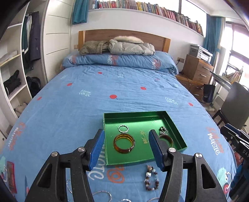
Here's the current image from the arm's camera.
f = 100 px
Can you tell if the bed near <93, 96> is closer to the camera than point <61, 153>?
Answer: no
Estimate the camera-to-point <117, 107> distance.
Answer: Its depth is about 48.3 cm.
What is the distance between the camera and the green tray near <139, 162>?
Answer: 25.1 cm or so.
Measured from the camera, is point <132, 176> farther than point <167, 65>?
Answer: no
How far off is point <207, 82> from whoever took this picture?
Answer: Around 137.5 cm.
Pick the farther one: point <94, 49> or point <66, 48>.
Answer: Point <66, 48>, it's more distant.
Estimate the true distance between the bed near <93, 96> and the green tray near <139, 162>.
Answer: roughly 43.0 cm
